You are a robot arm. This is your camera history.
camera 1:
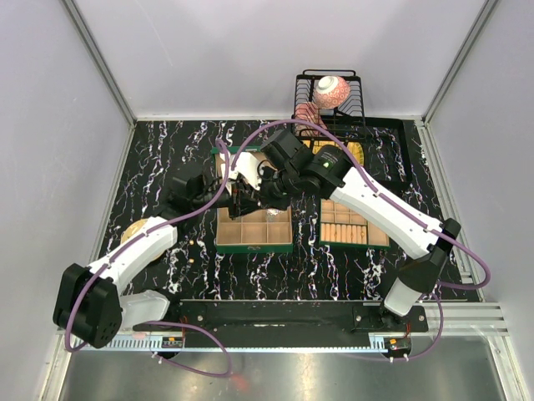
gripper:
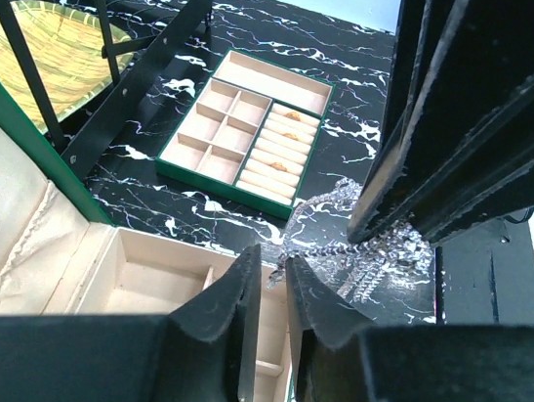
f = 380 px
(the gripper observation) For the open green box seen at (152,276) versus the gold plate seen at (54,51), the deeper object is the gold plate.
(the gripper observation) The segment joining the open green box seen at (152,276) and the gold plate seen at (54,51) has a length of three hundred two millimetres.
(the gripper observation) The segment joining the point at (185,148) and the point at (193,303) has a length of three hundred seventy-one millimetres.
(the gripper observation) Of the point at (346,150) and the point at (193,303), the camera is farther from the point at (346,150).
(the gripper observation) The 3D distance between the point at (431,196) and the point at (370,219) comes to seventeen millimetres.
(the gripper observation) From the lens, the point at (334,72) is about five hundred sixty-nine millimetres away.
